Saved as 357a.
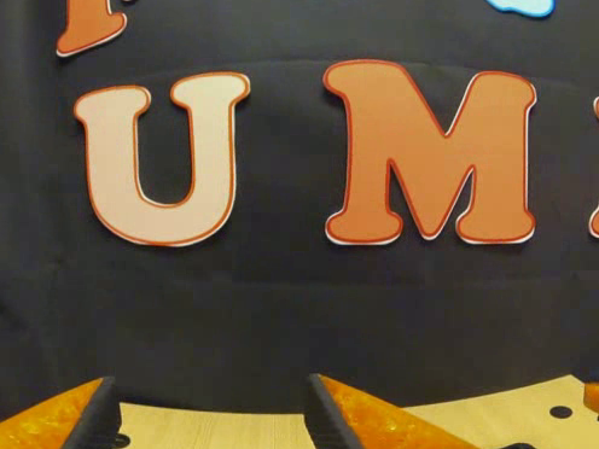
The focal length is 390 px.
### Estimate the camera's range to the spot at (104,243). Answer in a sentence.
That's 60.2 cm.

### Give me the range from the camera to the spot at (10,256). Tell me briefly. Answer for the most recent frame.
About 54.6 cm from the camera.

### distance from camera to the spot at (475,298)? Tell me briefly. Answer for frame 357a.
About 62.7 cm from the camera.

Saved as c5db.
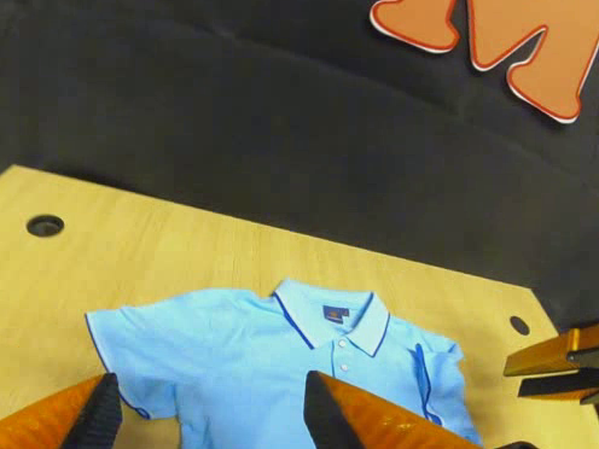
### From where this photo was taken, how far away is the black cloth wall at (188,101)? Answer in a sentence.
The depth is 50.2 cm.

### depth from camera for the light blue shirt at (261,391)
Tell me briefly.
About 37.1 cm.

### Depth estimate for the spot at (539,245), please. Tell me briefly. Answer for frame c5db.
69.7 cm or so.

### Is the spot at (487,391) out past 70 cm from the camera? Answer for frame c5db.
Nope

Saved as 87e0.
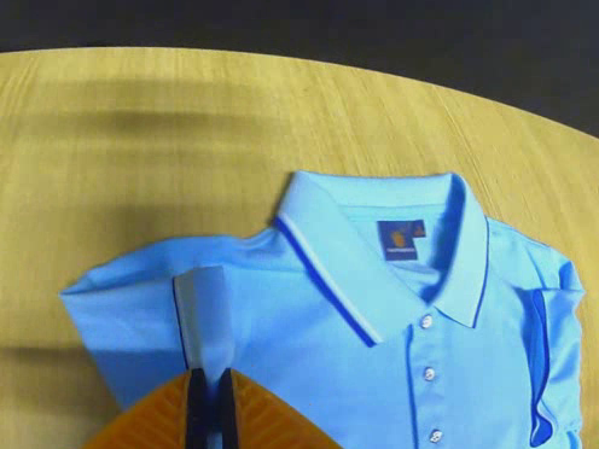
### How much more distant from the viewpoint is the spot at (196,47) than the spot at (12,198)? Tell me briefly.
Just about 11.6 cm.

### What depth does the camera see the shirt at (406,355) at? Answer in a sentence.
I'd estimate 22.7 cm.

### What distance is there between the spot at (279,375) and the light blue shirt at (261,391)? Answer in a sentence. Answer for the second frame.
I'd say 3.7 cm.

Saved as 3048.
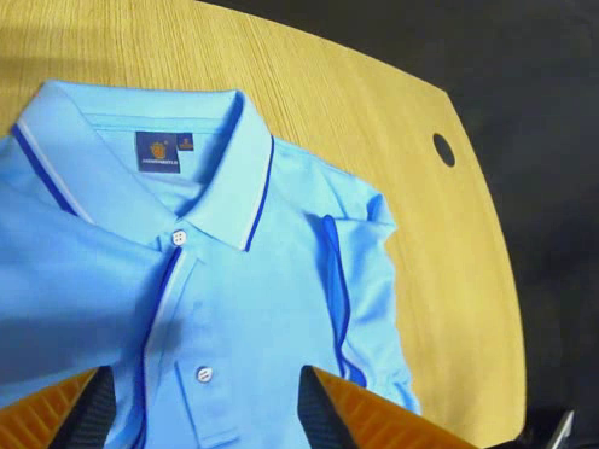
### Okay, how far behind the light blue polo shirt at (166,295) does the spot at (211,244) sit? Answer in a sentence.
The spot at (211,244) sits 3.3 cm further back.

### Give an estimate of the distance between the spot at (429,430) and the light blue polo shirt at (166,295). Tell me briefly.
Roughly 15.6 cm.

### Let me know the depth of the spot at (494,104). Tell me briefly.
Looks like 63.8 cm.

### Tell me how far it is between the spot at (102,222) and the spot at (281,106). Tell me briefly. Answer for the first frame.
Close to 37.2 cm.

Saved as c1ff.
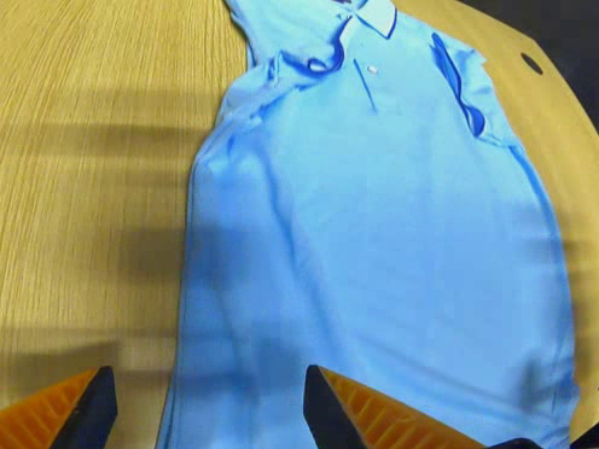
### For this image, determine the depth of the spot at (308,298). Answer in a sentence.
Its depth is about 22.2 cm.

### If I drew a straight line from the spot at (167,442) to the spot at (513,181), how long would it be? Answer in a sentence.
It comes to 38.4 cm.

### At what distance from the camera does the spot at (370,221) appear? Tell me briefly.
Maybe 26.2 cm.

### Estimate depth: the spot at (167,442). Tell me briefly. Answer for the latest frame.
Around 16.4 cm.

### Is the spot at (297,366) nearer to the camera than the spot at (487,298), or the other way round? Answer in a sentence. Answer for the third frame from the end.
Pretty sure it's the spot at (297,366).

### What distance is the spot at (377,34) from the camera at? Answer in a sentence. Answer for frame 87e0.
That's 31.0 cm.

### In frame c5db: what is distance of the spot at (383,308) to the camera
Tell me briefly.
56.5 cm or so.

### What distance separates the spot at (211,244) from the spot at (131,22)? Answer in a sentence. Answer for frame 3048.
I get 22.4 cm.

